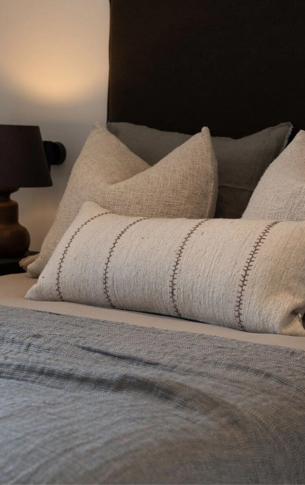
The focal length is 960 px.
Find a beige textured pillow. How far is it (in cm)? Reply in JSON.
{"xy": [136, 184], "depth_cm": 279.9}
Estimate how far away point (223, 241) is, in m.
2.383
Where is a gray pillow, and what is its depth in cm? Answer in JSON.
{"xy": [226, 151], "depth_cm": 301.6}
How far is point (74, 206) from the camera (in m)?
2.908
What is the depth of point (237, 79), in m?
3.212
